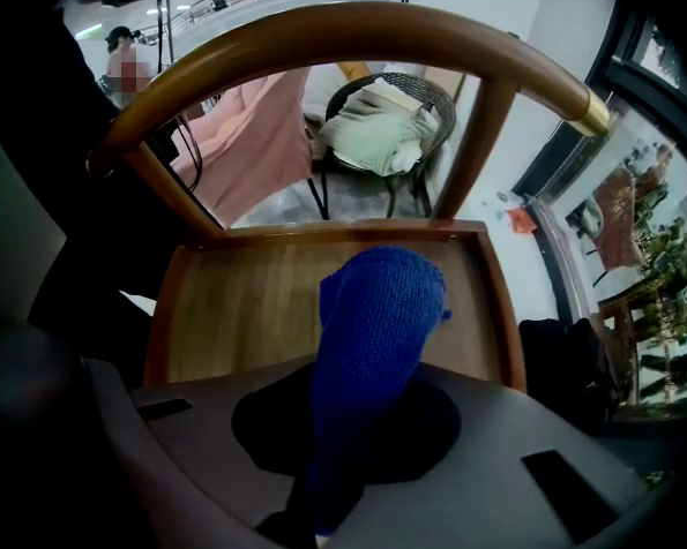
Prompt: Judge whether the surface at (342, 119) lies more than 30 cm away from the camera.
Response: Yep

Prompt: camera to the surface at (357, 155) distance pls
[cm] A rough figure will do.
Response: Approx. 53 cm

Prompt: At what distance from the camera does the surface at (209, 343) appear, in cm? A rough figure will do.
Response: Approx. 12 cm

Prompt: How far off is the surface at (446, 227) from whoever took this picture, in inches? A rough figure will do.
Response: Approx. 5 in

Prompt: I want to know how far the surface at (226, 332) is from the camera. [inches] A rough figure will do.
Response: Approx. 5 in

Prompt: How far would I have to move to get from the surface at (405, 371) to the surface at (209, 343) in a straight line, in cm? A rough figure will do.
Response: Approx. 14 cm

